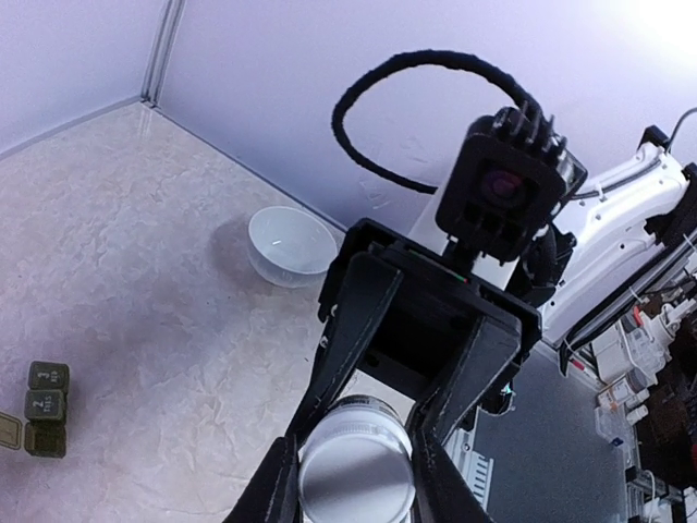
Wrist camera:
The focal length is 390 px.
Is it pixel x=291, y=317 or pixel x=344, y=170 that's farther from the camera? Pixel x=344, y=170
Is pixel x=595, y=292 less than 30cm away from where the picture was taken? No
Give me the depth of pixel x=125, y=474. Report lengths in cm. 26.7cm
